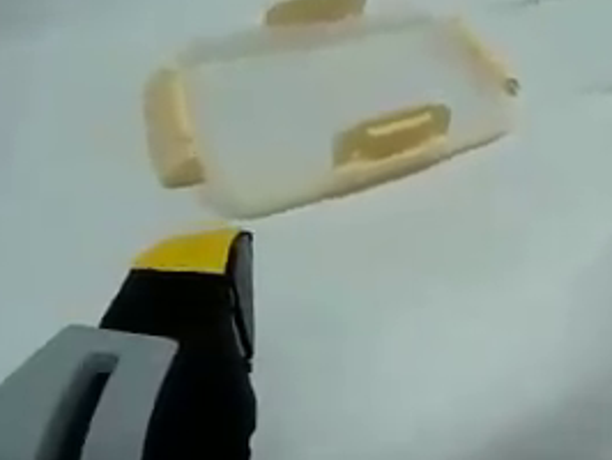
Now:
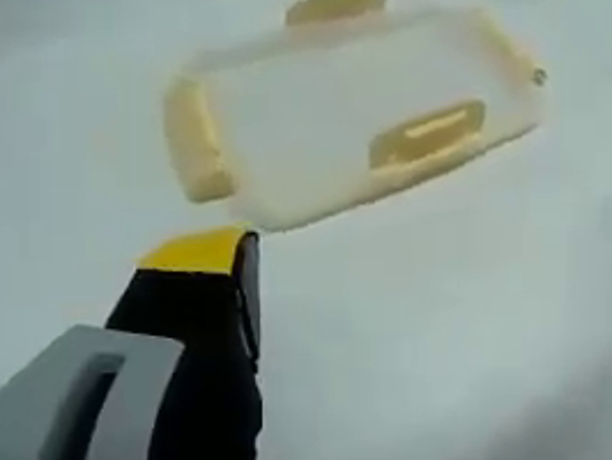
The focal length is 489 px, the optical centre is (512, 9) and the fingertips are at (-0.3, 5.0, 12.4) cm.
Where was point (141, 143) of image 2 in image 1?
[121, 129]
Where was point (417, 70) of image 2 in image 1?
[391, 74]
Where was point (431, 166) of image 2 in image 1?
[396, 166]
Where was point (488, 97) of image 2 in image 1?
[454, 102]
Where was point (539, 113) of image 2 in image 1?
[509, 121]
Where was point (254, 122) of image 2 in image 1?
[229, 115]
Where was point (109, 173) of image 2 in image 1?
[89, 156]
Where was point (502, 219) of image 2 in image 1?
[464, 221]
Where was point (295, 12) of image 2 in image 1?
[275, 13]
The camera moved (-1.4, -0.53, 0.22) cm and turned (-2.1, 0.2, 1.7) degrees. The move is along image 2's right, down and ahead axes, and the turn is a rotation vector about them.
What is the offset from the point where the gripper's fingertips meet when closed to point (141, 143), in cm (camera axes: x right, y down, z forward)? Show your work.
In image 1: (121, 129)
Lens distortion: too large to triangulate
Estimated depth ≈ 16.5 cm
Right of the camera ≈ -16.6 cm
Down from the camera ≈ 6.0 cm
From the fingertips = (right, down, depth) - fingertips = (-16.6, 6.0, 16.5) - (-0.3, 5.0, 12.4) = (-16.3, 1.0, 4.1) cm
Between the fingers? no
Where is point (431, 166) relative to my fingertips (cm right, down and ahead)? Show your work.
In image 1: (396, 166)
Lens distortion: too large to triangulate
Estimated depth ≈ 21.0 cm
Right of the camera ≈ -3.7 cm
Down from the camera ≈ 7.1 cm
From the fingertips = (right, down, depth) - fingertips = (-3.7, 7.1, 21.0) - (-0.3, 5.0, 12.4) = (-3.4, 2.1, 8.6) cm
Between the fingers? no
